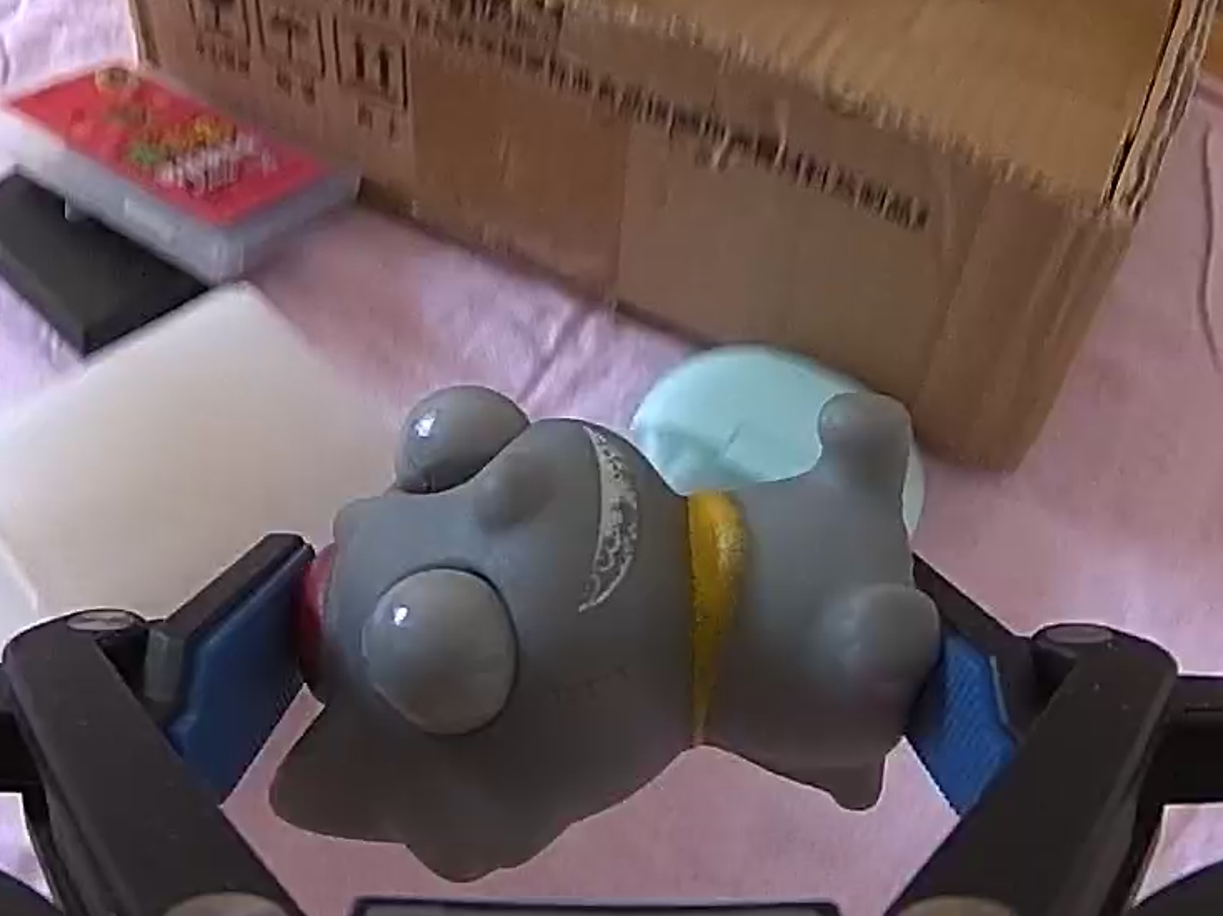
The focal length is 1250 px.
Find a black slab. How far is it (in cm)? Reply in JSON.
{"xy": [70, 268], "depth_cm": 26.6}
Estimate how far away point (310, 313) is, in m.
0.277
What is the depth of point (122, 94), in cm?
30.0
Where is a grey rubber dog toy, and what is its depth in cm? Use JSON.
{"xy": [605, 618], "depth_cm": 10.8}
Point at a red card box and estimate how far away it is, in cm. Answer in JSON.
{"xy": [174, 152], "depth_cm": 28.3}
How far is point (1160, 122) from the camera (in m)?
0.229
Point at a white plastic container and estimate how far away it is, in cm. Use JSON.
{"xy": [139, 467], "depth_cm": 19.4}
